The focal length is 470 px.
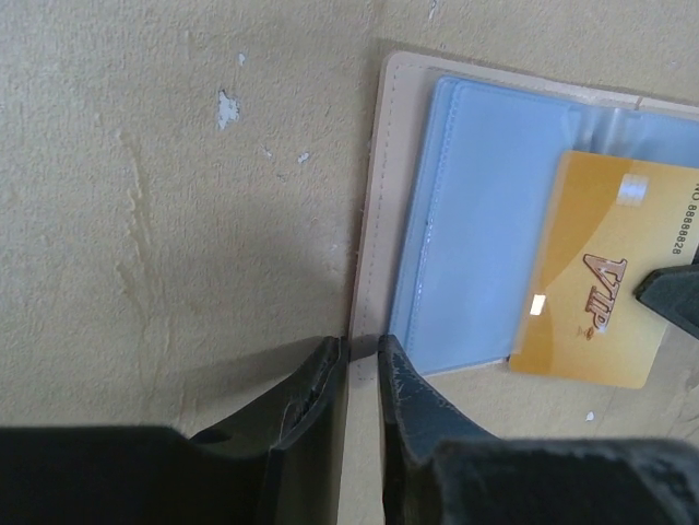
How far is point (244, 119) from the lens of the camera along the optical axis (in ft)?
0.398

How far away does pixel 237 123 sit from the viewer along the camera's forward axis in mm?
121

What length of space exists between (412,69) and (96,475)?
125mm

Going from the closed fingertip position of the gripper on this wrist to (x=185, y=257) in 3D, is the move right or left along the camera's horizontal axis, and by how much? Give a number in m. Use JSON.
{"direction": "left", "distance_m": 0.047}

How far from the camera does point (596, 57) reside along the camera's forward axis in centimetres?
15.3

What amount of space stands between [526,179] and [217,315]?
0.104 metres

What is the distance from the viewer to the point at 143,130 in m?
0.115

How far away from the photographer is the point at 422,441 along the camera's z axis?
6.9 cm

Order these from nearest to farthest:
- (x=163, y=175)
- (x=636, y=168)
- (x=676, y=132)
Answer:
1. (x=163, y=175)
2. (x=636, y=168)
3. (x=676, y=132)

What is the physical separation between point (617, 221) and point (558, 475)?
14.8 cm

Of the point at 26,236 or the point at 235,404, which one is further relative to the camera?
the point at 235,404

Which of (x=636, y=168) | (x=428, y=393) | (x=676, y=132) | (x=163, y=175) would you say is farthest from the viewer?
(x=676, y=132)

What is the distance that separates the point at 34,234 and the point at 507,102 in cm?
12.9

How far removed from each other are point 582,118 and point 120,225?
0.463 feet

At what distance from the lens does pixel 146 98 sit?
113mm

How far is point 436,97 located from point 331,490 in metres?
0.103

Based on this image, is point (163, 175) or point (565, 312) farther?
point (565, 312)

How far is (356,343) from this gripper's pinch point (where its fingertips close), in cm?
0.5

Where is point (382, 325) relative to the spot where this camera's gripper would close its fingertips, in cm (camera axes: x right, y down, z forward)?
(0.7, -0.6, 0.5)

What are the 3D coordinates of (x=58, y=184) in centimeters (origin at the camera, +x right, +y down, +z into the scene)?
(-6.6, -1.8, 11.2)

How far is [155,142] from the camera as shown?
116 millimetres

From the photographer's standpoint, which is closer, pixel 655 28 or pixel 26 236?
pixel 26 236

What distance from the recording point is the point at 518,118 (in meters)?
0.140

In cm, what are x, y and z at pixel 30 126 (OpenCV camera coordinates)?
(-6.9, -2.9, 10.7)

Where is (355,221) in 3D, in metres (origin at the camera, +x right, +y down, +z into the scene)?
(0.002, -0.012, 0.141)

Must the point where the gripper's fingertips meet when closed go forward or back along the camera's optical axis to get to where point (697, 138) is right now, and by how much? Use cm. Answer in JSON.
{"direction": "forward", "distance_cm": 2.3}

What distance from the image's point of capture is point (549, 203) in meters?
0.153
